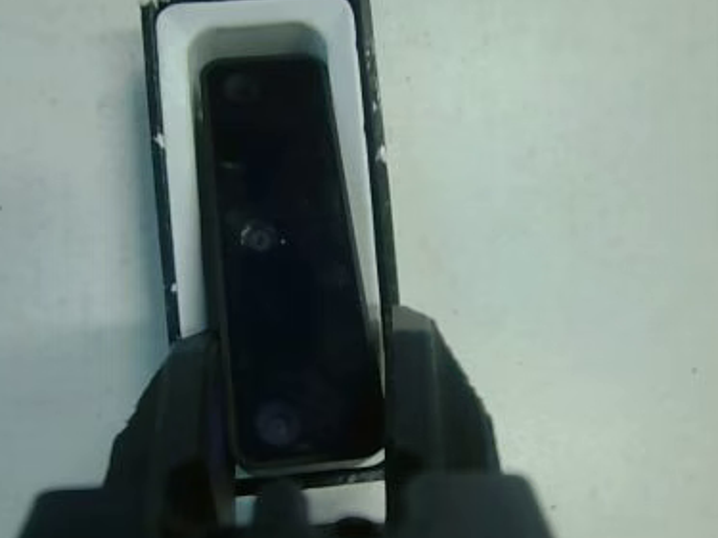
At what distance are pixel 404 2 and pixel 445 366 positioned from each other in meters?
0.107

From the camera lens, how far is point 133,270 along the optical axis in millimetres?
134

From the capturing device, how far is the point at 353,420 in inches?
4.40

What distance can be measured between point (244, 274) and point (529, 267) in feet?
0.254

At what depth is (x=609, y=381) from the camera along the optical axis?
0.154m

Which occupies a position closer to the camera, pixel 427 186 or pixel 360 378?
pixel 360 378

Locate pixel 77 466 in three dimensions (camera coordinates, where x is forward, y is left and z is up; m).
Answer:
(0.123, 0.066, -0.046)

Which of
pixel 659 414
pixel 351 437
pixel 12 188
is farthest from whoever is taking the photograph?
pixel 659 414

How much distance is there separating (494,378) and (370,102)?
0.074m

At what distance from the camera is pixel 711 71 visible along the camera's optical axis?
0.575ft

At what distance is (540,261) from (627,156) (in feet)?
0.124

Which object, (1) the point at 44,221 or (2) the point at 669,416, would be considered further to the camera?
(2) the point at 669,416

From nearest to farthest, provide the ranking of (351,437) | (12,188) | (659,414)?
(351,437) < (12,188) < (659,414)

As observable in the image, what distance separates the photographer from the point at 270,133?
0.412 feet

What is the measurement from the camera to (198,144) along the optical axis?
0.402 ft

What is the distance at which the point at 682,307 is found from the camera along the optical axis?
16.2 cm

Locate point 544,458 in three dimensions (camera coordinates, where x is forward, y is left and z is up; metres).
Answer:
(0.147, -0.048, -0.049)

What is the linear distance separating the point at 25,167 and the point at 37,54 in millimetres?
28

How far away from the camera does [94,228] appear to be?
0.134 metres

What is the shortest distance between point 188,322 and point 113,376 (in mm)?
30

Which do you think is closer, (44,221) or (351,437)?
(351,437)

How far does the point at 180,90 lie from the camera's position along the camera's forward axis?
123 mm

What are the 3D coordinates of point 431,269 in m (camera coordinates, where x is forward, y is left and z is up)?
(0.150, -0.018, 0.000)
